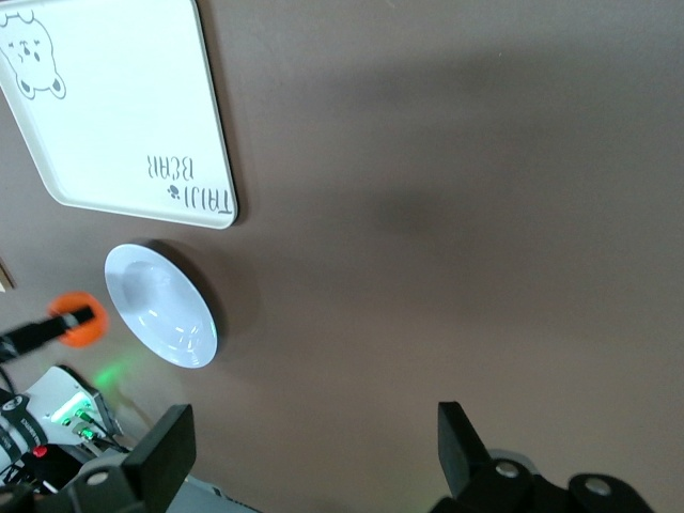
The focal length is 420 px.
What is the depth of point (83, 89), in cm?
51.6
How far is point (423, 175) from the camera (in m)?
0.374
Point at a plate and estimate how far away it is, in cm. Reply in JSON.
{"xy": [155, 298], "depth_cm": 64.8}
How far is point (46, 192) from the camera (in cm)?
67.7
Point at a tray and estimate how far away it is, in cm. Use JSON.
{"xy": [105, 79], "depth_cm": 49.1}
